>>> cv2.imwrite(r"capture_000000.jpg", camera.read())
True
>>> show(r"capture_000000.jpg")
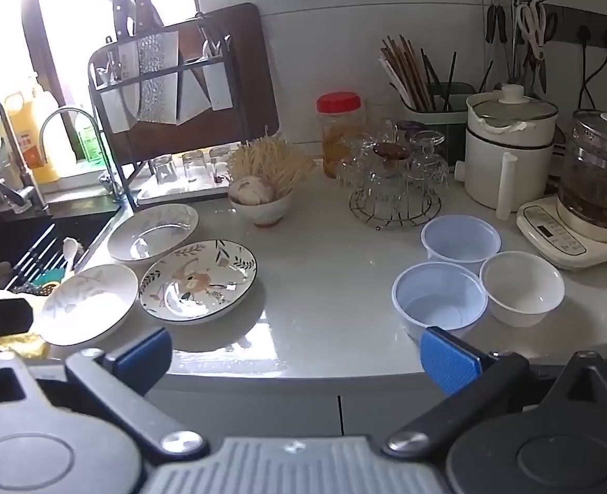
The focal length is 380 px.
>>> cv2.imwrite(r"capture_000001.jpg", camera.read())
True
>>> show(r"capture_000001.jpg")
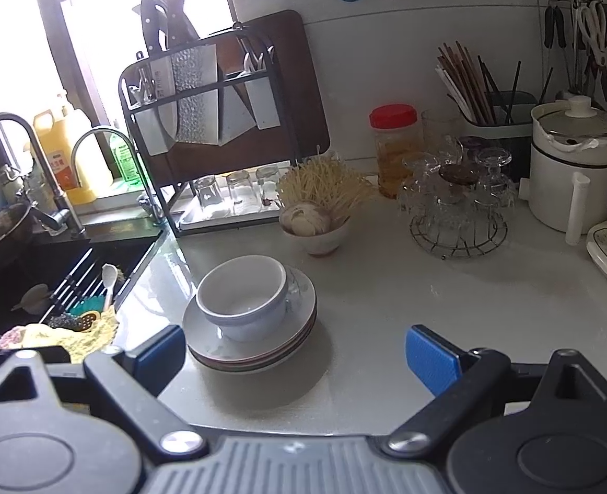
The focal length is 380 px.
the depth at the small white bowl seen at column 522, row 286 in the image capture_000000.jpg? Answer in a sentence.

The estimated depth of the small white bowl seen at column 522, row 286 in the image capture_000000.jpg from the camera is 47.3 cm.

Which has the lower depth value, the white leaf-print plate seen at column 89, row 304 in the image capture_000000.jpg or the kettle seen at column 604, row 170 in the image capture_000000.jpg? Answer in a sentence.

Of the two, the white leaf-print plate seen at column 89, row 304 in the image capture_000000.jpg and the kettle seen at column 604, row 170 in the image capture_000000.jpg, the one nearest the camera is the kettle.

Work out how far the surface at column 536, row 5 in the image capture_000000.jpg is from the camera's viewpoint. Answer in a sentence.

The depth of the surface at column 536, row 5 in the image capture_000000.jpg is 53.3 cm.

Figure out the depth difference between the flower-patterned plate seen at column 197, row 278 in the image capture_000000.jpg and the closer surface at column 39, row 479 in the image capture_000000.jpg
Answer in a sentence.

Along the optical axis, the flower-patterned plate seen at column 197, row 278 in the image capture_000000.jpg is offset behind the surface at column 39, row 479 in the image capture_000000.jpg by 54.6 cm.

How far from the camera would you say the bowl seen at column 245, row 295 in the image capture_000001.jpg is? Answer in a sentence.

The photo places the bowl seen at column 245, row 295 in the image capture_000001.jpg at a depth of 53.2 cm.

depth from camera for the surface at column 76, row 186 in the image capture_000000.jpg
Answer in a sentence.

The camera depth at the surface at column 76, row 186 in the image capture_000000.jpg is 99.3 cm.

